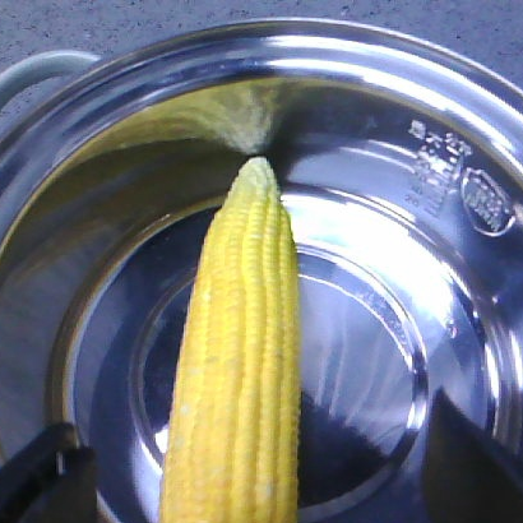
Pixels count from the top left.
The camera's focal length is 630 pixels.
The horizontal offset in the image from the tool tip to the pot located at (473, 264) is 0.09 m to the right.
My fingers reach the corn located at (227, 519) once I move 0.01 m to the left, 0.07 m down and 0.06 m forward.
The gripper's remaining advance to be level with the pot is 0.15 m.
